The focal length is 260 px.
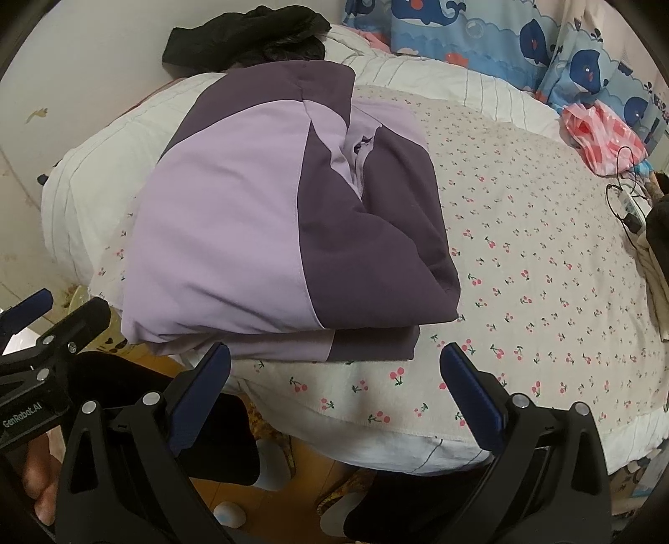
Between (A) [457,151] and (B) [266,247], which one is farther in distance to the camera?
(A) [457,151]

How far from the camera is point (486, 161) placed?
1.260 feet

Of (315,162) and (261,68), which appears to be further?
(261,68)

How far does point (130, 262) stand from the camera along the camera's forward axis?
0.16m

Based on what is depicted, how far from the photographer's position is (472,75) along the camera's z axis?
65.8 cm

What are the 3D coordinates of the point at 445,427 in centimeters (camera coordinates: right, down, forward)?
(10.5, 14.1, 18.9)

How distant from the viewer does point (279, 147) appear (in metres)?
0.16

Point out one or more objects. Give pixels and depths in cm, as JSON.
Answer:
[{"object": "folded purple jacket", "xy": [284, 226], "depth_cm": 14.2}, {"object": "bed sheet", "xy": [523, 260], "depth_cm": 28.0}, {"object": "cherry-print sheet", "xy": [544, 268], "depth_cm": 27.1}]

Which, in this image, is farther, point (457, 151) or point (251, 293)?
point (457, 151)

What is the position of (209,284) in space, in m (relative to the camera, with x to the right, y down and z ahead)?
(-0.072, 0.006, 0.141)

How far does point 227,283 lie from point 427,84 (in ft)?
2.90

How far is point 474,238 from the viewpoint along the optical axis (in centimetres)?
29.9

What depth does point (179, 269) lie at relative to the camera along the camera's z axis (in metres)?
0.15

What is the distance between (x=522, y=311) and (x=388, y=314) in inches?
8.99

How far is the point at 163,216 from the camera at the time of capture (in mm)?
157

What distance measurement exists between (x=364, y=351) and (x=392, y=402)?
0.06 m

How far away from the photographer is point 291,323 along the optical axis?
0.473ft

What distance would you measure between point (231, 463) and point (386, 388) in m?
0.25
